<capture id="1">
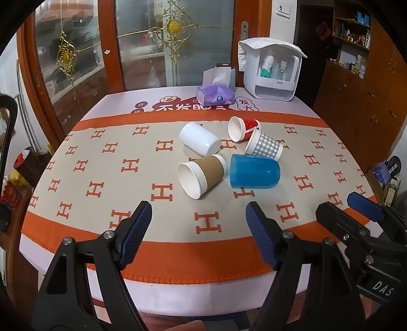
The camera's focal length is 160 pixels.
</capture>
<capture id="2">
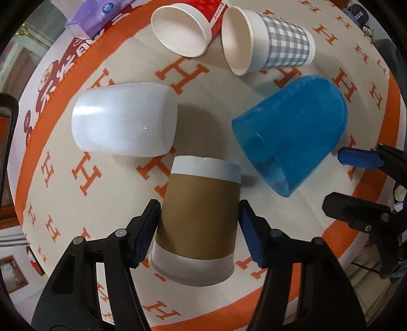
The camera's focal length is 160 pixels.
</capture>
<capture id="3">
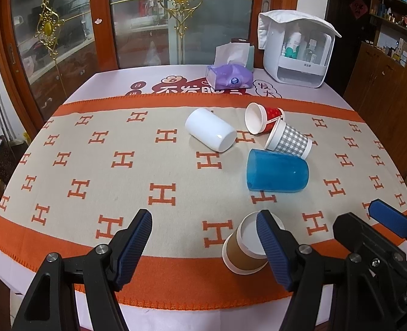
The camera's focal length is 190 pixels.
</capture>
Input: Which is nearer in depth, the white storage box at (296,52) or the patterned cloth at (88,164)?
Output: The patterned cloth
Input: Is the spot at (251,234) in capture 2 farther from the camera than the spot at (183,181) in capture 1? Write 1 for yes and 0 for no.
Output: 0
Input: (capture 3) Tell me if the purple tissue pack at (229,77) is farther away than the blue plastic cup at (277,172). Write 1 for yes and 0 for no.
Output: 1
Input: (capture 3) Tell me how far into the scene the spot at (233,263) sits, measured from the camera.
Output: Approximately 8.7 inches
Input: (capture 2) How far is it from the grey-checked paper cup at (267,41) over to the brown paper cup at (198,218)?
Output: Approximately 5.7 inches
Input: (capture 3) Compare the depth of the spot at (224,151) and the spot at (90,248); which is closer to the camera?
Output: The spot at (90,248)
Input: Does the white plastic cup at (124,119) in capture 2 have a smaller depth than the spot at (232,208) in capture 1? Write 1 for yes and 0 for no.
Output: 1
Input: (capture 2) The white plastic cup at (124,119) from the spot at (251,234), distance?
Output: Approximately 4.7 inches
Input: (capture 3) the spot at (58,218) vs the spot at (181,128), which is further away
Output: The spot at (181,128)
